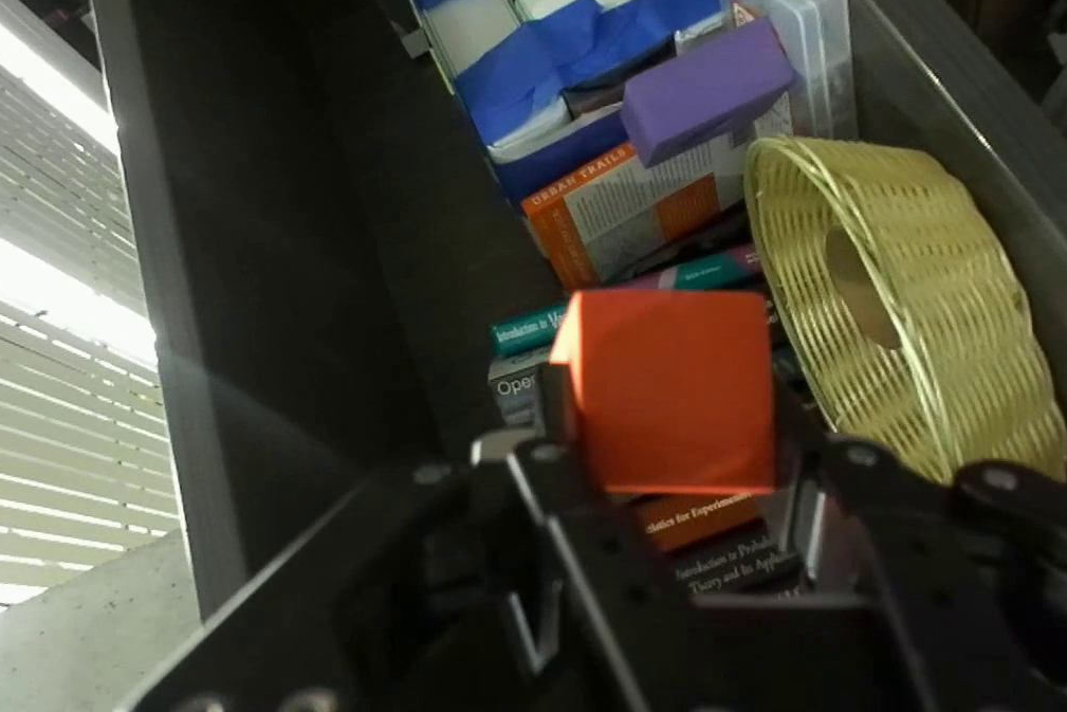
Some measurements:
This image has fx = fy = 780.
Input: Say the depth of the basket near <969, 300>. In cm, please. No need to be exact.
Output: 31 cm
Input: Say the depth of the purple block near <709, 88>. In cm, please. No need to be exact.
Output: 38 cm
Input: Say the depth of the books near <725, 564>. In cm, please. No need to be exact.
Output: 44 cm
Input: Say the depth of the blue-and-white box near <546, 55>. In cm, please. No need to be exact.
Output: 47 cm
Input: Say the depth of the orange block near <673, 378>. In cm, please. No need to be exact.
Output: 15 cm
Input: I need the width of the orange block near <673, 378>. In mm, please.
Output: 40 mm
